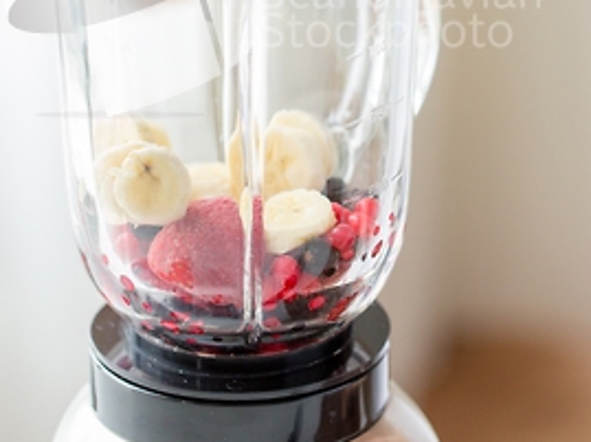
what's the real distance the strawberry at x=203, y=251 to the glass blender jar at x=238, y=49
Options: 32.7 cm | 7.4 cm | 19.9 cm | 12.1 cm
7.4 cm
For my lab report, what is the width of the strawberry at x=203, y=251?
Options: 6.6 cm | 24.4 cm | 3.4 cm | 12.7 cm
3.4 cm
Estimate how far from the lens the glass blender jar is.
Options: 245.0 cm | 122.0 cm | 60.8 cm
60.8 cm
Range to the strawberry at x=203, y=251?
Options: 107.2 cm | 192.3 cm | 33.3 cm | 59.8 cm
59.8 cm
